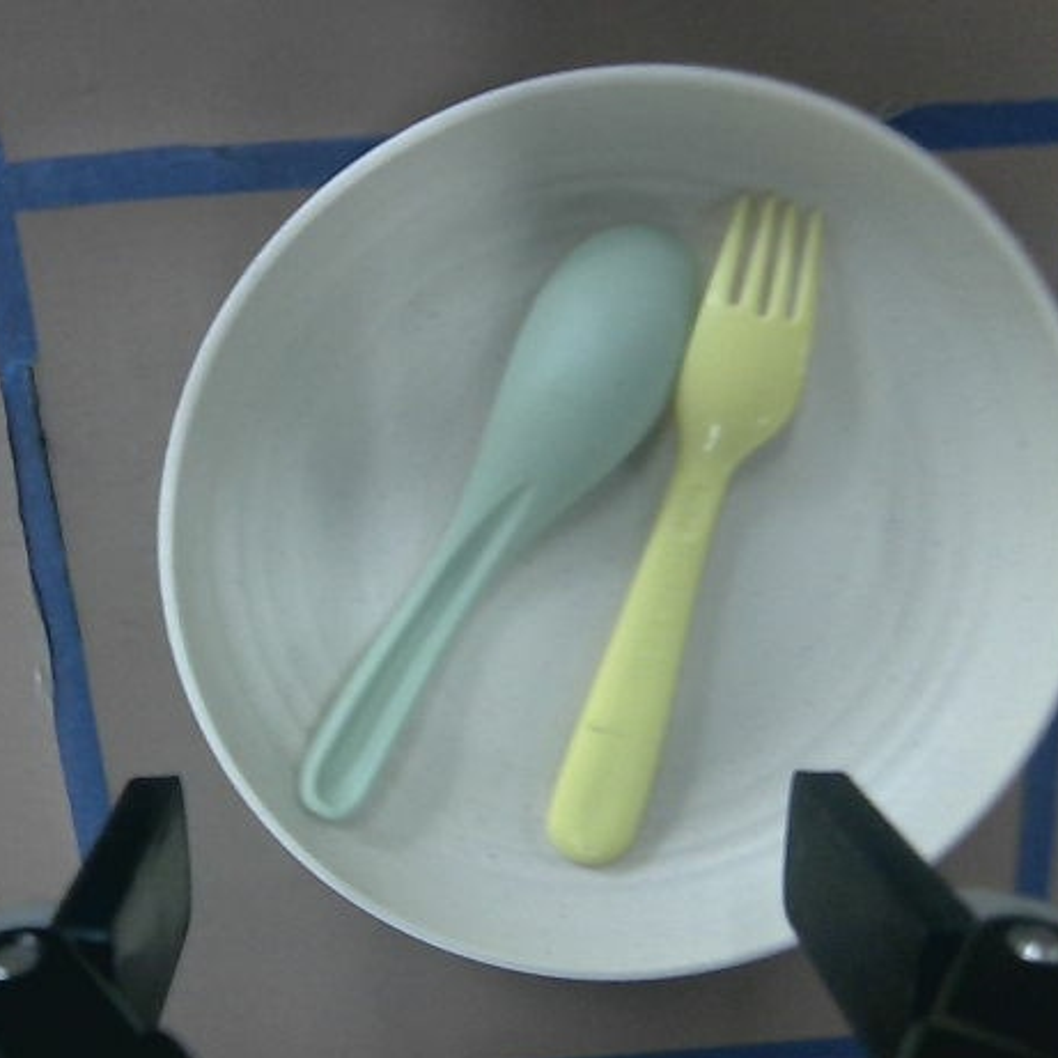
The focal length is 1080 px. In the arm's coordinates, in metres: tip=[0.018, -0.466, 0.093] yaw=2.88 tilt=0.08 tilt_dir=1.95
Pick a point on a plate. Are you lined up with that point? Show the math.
Plate: pixel (898, 595)
Spot straight below the gripper: (450, 615)
Error right in the picture ≈ 0.108 m
Error up in the picture ≈ -0.003 m
Picture right, in the arm's axes = (cos(yaw), sin(yaw)) = (cos(2.88), sin(2.88)) = (-0.966, 0.259)
Picture up, in the arm's axes = (-sin(yaw), cos(yaw)) = (-0.259, -0.966)
Move = error right * picture right + error up * picture up = 0.108 * (-0.966, 0.259) + (-0.003) * (-0.259, -0.966) = (-0.104, 0.031) m
New position = tip + move = (0.018, -0.466) + (-0.104, 0.031) = (-0.086, -0.435) m
Distance to move = sqrt((-0.104)^2 + 0.031^2) = 0.109 m
Lined up (within 0.02 m)? 0.109 >= 0.02, so no
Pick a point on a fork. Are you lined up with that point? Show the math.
Fork: pixel (744, 368)
Spot straight below the gripper: (450, 615)
Error right in the picture ≈ 0.062 m
Error up in the picture ≈ 0.055 m
Picture right, in the arm's axes = (cos(yaw), sin(yaw)) = (cos(2.88), sin(2.88)) = (-0.966, 0.259)
Picture up, in the arm's axes = (-sin(yaw), cos(yaw)) = (-0.259, -0.966)
Move = error right * picture right + error up * picture up = 0.062 * (-0.966, 0.259) + 0.055 * (-0.259, -0.966) = (-0.074, -0.037) m
New position = tip + move = (0.018, -0.466) + (-0.074, -0.037) = (-0.056, -0.503) m
Distance to move = sqrt((-0.074)^2 + (-0.037)^2) = 0.083 m
Lined up (within 0.02 m)? 0.083 >= 0.02, so no
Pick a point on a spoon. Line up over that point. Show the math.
Spoon: pixel (602, 338)
Spot straight below the gripper: (450, 615)
Error right in the picture ≈ 0.032 m
Error up in the picture ≈ 0.061 m
Picture right, in the arm's axes = (cos(yaw), sin(yaw)) = (cos(2.88), sin(2.88)) = (-0.966, 0.259)
Picture up, in the arm's axes = (-sin(yaw), cos(yaw)) = (-0.259, -0.966)
Move = error right * picture right + error up * picture up = 0.032 * (-0.966, 0.259) + 0.061 * (-0.259, -0.966) = (-0.047, -0.051) m
New position = tip + move = (0.018, -0.466) + (-0.047, -0.051) = (-0.029, -0.517) m
Distance to move = sqrt((-0.047)^2 + (-0.051)^2) = 0.069 m
Lined up to begin with (within 0.02 m)? 0.069 >= 0.02, so no
